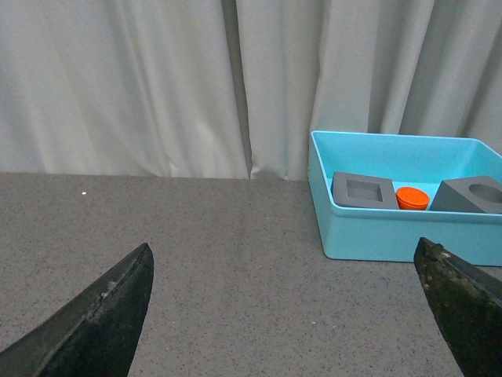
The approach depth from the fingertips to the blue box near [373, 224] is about 25 cm.
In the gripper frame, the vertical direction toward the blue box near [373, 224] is down.
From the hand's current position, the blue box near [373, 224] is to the right.
